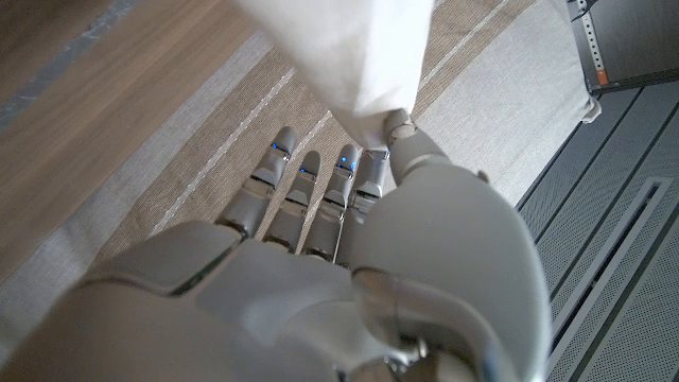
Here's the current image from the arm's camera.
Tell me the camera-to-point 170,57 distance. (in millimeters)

About 295 mm.

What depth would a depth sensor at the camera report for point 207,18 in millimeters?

About 297 mm.

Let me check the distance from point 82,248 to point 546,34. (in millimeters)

About 1220 mm.

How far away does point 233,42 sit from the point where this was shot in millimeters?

About 410 mm.

